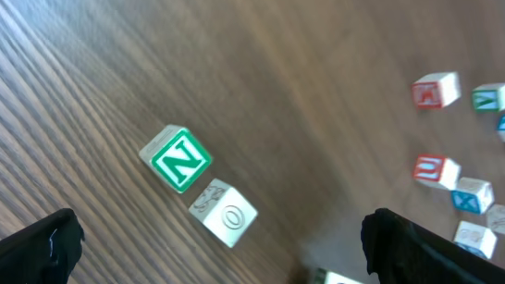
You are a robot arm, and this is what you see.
If the frame stays fixed, which way must the picture move to put the blue-printed cube located at 473,197 in the centre, right or left?
Answer: left
After giving the photo a quarter turn to the right, is the gripper above or below the blue-printed cube located at 473,197?
Answer: above
